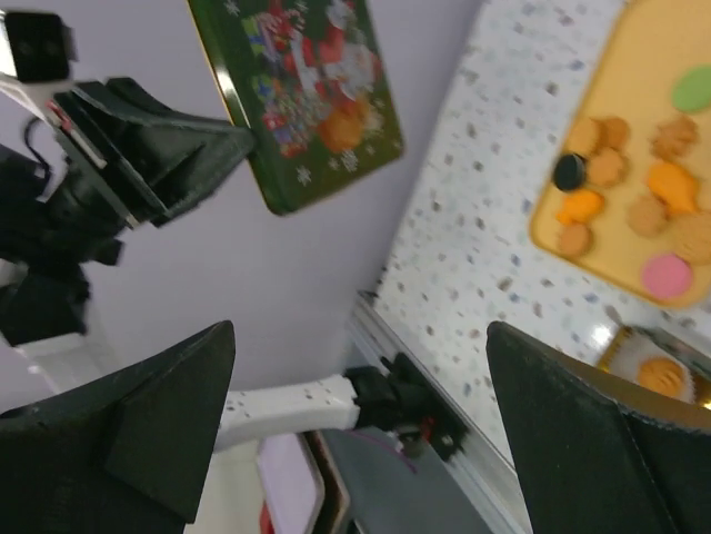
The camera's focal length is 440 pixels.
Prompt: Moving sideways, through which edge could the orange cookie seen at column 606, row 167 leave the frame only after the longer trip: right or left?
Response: left

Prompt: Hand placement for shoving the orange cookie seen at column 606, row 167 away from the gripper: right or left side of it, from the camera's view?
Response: left

